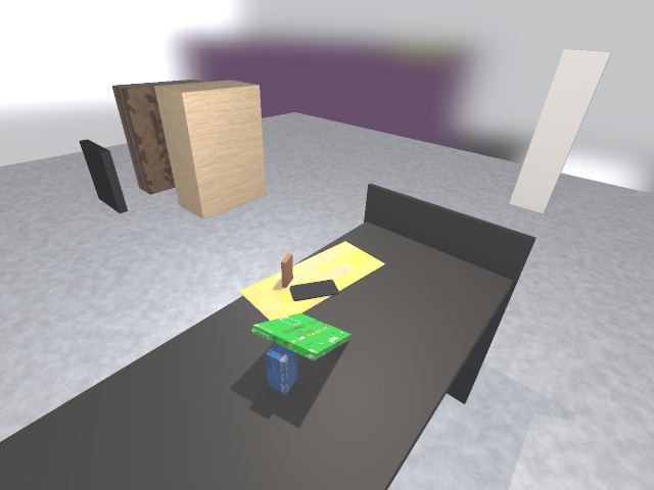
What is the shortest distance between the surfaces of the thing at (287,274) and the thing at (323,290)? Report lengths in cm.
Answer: around 1.0 centimeters
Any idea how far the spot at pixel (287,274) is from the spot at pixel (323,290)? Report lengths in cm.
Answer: around 12.5 centimeters
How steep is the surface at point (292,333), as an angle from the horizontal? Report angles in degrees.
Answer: around 32 degrees
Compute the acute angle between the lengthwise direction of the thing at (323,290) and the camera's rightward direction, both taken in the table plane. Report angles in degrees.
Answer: around 17 degrees
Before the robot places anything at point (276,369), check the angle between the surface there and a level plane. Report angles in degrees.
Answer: around 90 degrees
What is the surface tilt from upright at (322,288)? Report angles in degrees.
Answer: around 90 degrees
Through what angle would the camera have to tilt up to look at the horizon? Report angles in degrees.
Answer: around 32 degrees
